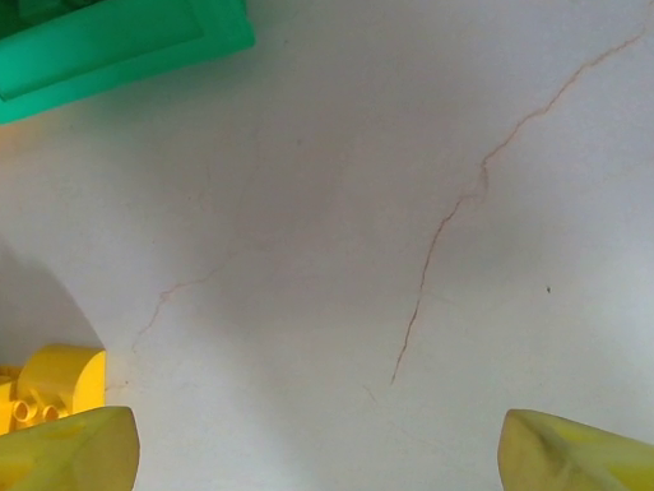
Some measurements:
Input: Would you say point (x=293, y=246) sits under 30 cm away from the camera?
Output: yes
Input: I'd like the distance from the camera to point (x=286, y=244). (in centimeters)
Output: Maybe 20.1 cm.
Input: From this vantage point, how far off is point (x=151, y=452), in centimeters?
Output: Looks like 21.6 cm.
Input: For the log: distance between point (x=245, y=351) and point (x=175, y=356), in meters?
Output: The distance is about 0.033 m.
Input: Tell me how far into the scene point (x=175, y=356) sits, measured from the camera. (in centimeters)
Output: Estimated at 21.3 cm.
